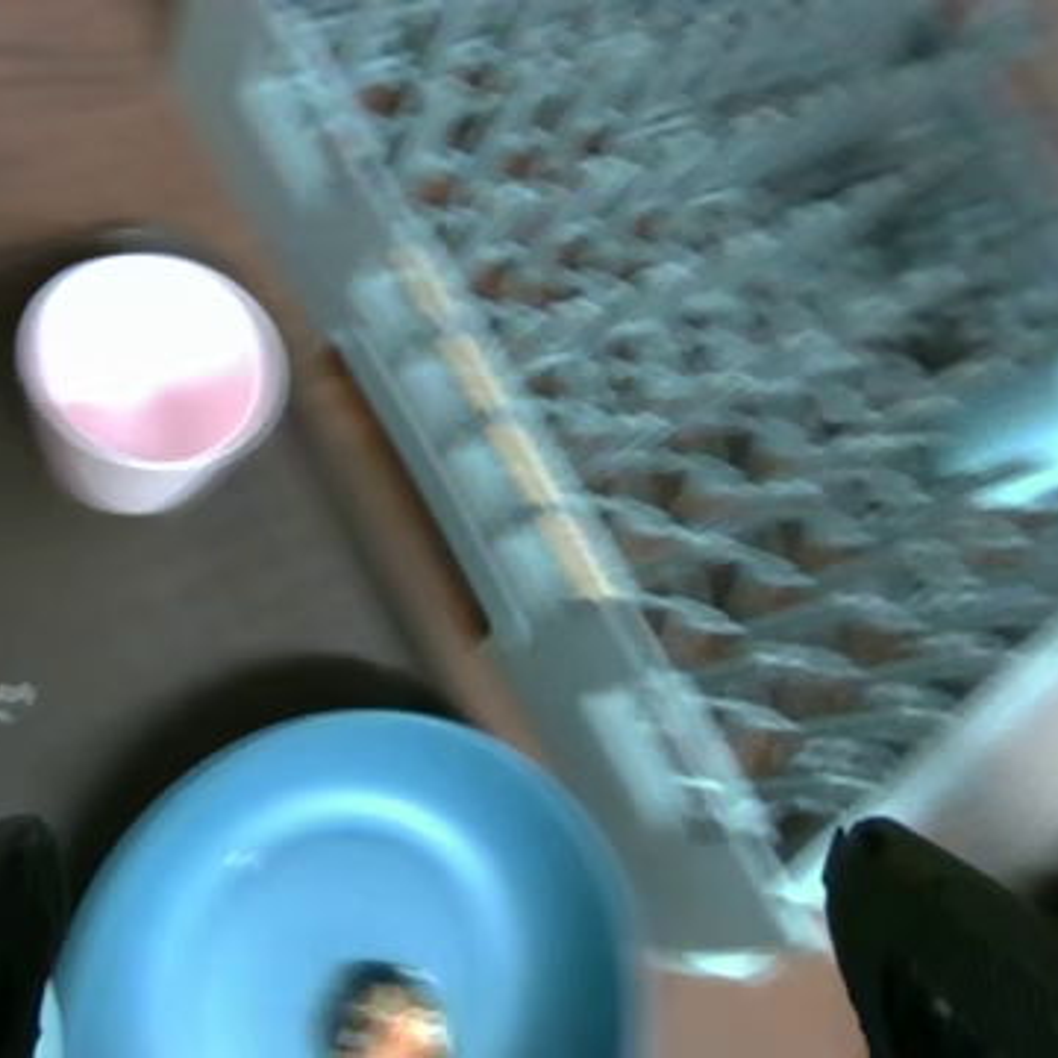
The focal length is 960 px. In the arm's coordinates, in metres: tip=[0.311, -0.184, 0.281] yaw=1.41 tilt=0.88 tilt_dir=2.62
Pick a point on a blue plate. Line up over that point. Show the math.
Blue plate: pixel (365, 841)
Spot straight below the gripper: (149, 872)
Offset right in the picture ≈ 0.084 m
Offset up in the picture ≈ 0.013 m
Picture right, in the arm's axes = (cos(yaw), sin(yaw)) = (cos(1.41), sin(1.41)) = (0.160, 0.987)
Picture up, in the arm's axes = (-sin(yaw), cos(yaw)) = (-0.987, 0.160)
Move = offset right × picture right + offset up × picture up = 0.084 × (0.160, 0.987) + 0.013 × (-0.987, 0.160) = (0.001, 0.085) m
Target = tip + move = (0.311, -0.184) + (0.001, 0.085) = (0.312, -0.099) m
Length of the move = √(0.001² + 0.085²) = 0.085 m
Lined up to begin with (within 0.02 m)? 0.085 ≥ 0.02, so no
